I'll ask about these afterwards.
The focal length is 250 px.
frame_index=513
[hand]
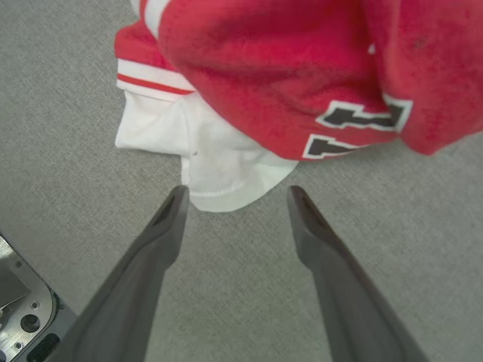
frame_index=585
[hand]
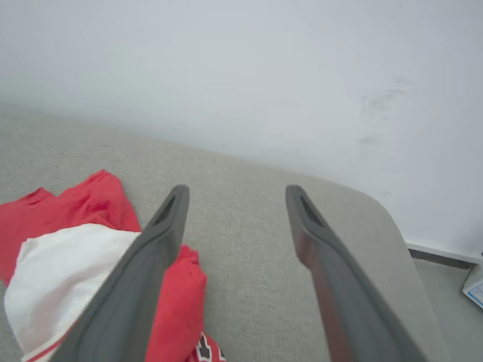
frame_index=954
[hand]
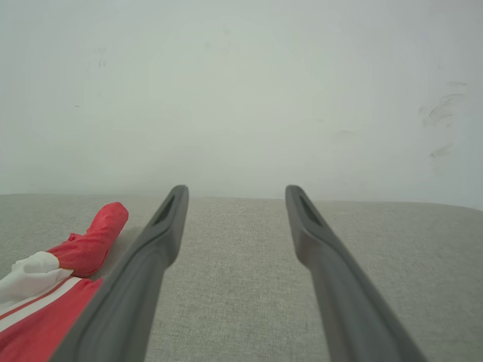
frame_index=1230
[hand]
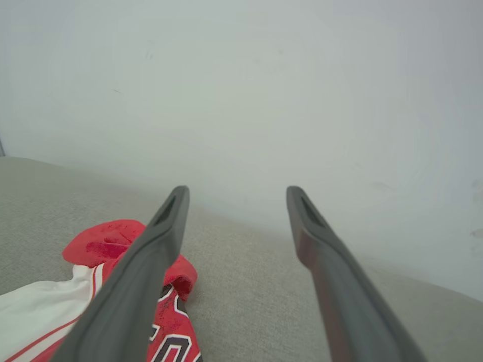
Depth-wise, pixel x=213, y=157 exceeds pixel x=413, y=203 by 10.5 cm.
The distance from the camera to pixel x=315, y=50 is 44.9 cm.
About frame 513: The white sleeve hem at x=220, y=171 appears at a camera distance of 12.5 cm.
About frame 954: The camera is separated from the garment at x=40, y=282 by 21.7 cm.
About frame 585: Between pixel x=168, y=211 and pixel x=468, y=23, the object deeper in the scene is pixel x=468, y=23.
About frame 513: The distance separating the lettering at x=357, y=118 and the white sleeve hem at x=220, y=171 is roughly 6.6 cm.
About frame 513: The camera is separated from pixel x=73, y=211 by 14.9 cm.
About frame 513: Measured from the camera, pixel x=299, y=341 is 15.5 cm away.
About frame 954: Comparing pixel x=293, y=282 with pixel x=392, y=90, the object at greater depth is pixel x=392, y=90.
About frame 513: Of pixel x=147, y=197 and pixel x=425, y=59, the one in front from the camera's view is pixel x=425, y=59.
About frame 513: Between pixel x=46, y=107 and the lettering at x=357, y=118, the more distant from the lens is pixel x=46, y=107.
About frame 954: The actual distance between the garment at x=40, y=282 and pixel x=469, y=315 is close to 39.6 cm.
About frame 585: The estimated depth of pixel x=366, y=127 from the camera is 57.9 cm.
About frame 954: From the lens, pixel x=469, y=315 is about 21.9 cm away.
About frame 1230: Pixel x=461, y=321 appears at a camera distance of 30.8 cm.
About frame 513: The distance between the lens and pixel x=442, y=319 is 15.9 cm.
